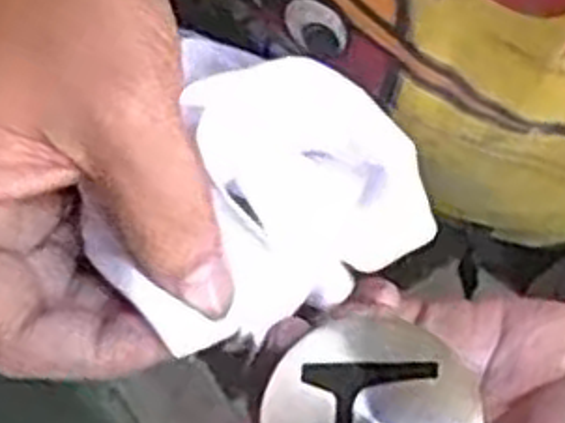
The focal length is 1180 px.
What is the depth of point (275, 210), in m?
0.303
